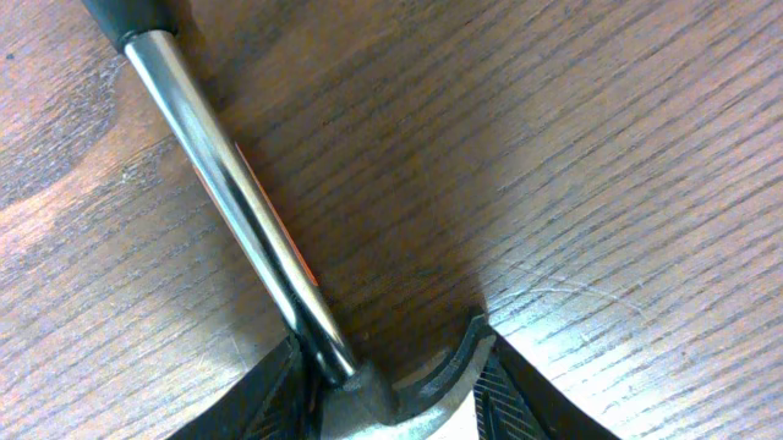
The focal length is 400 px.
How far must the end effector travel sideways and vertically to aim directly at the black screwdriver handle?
Correction is 2.1 in to the left and 3.0 in up.
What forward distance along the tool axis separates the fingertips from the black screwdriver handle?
Approximately 0.6 in.
